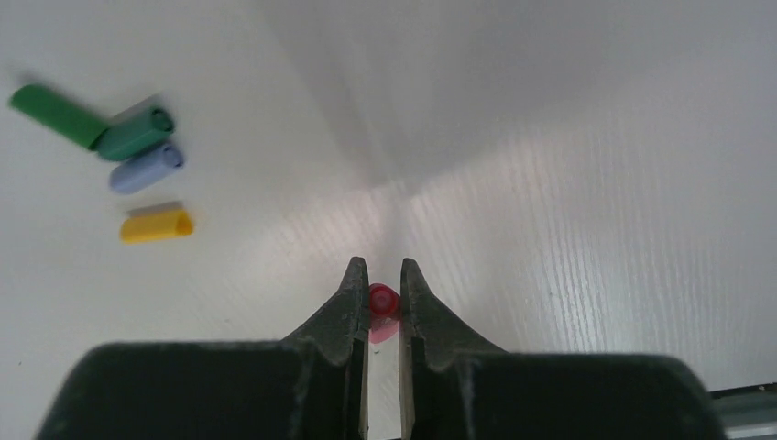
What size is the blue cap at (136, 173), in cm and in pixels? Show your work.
Actual span ≈ 3.3 cm
Edges: (111, 186), (180, 152)
Apparent span = √((180 - 111)² + (186 - 152)²) = 77 px
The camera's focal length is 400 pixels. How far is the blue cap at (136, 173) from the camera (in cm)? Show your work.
Depth = focal length × actual span / apparent span = 400 × 3.3 / 77 = 17.1 cm
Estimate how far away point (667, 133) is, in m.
0.14
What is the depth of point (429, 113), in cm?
14.7
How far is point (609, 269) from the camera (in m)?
0.18
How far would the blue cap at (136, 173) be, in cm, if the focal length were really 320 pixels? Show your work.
Depth = focal length × actual span / apparent span = 320 × 3.3 / 77 = 13.7 cm
